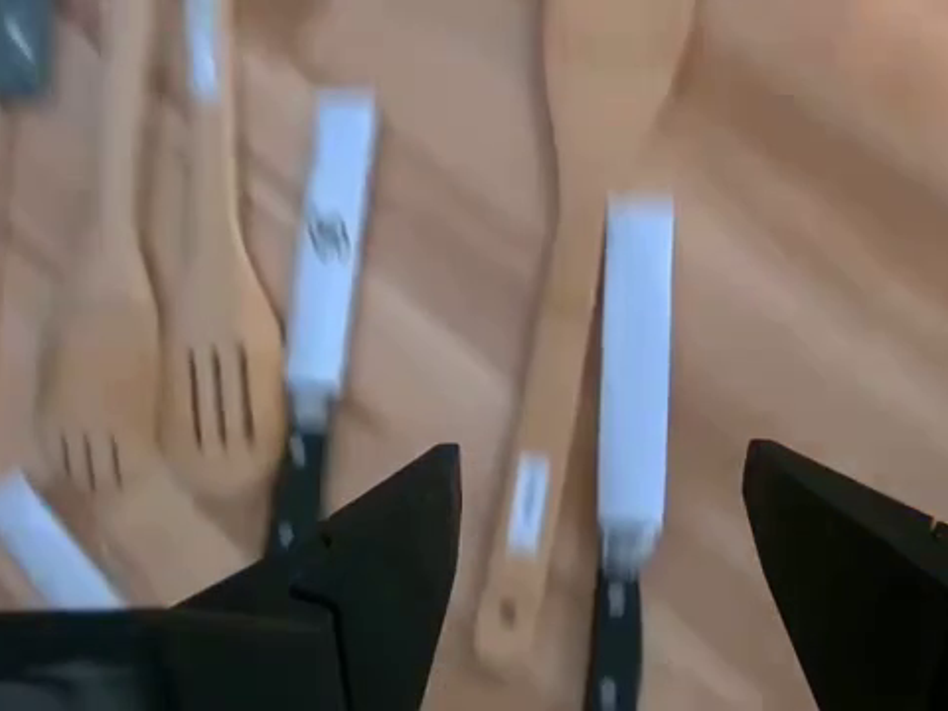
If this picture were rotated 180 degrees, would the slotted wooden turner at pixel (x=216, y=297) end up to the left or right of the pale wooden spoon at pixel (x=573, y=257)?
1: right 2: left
1
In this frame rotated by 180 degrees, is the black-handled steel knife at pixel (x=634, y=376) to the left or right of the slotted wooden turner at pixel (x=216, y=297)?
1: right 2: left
2
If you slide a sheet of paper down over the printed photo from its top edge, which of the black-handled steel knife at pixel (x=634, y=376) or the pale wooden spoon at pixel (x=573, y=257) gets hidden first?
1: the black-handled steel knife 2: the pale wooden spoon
2
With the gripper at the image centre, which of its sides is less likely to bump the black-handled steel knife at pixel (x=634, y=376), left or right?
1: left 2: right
1
